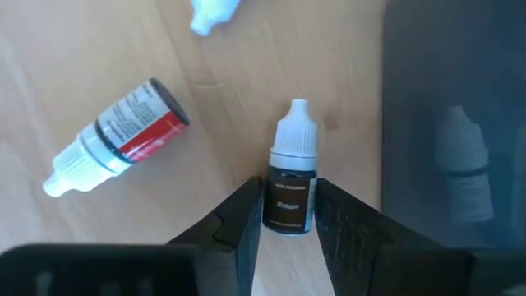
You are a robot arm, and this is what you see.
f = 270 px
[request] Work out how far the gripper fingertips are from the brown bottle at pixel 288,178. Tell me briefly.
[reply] I estimate 0.7 inches.
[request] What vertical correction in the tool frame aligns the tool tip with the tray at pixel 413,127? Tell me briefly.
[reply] It's 0.9 inches up in the gripper's frame.
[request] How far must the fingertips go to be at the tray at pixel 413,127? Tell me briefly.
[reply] Looks like 2.4 inches.
